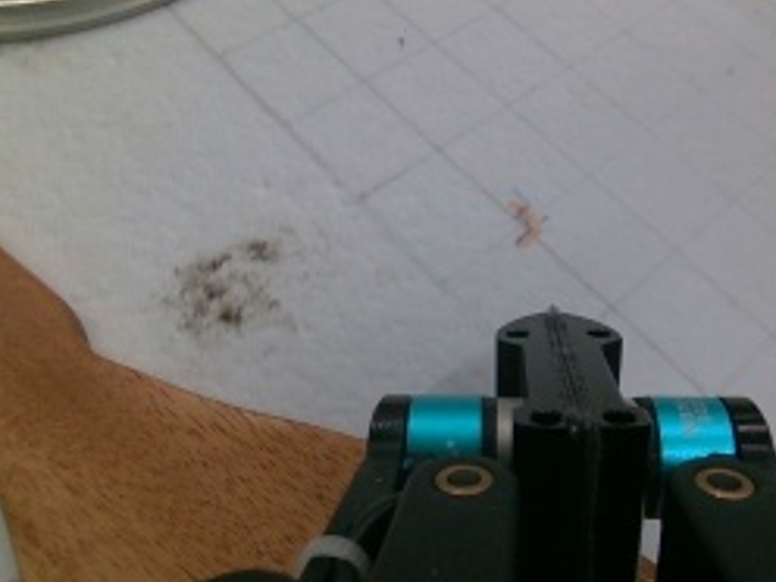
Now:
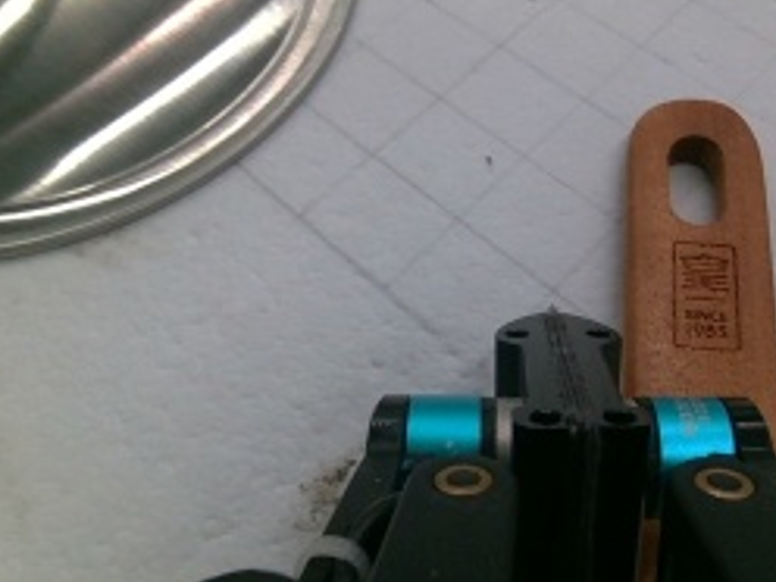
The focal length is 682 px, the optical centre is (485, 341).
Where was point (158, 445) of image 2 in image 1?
[44, 222]
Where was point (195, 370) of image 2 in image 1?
[93, 166]
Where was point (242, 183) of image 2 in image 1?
[169, 22]
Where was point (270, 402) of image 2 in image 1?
[161, 201]
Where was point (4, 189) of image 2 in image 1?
out of view
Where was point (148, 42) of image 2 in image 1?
out of view
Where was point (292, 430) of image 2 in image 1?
[177, 226]
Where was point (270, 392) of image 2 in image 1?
[162, 193]
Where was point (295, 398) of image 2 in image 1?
[185, 201]
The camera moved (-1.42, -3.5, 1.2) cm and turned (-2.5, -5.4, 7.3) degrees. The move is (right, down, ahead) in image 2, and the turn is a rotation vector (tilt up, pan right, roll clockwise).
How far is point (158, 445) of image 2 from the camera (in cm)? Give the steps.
Same point in image 1: (44, 222)
Lens distortion: small
Without the rotation = (44, 222) rotated by (2.5, 5.4, -7.3) degrees = (115, 249)
Shift in y = 249 - 445 = -196 px
Pixels from centre = 249 - 341 = -92 px
Depth = (focal length × move down - pixels from centre × move ahead) / shift = (682 × (-3.5) - (-92) × 1.2) / (-196) = (-2387 - (-110.4)) / (-196) = -2276.6 / (-196) = 11.6 cm
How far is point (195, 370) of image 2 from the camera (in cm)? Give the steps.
Same point in image 1: (93, 166)
Lens distortion: small
Without the rotation = (93, 166) rotated by (2.5, 5.4, -7.3) degrees = (151, 189)
Shift in y = 189 - 370 = -181 px
Pixels from centre = 189 - 341 = -152 px
Depth = (focal length × move down - pixels from centre × move ahead) / shift = (682 × (-3.5) - (-152) × 1.2) / (-181) = (-2387 - (-182.4)) / (-181) = -2204.6 / (-181) = 12.2 cm
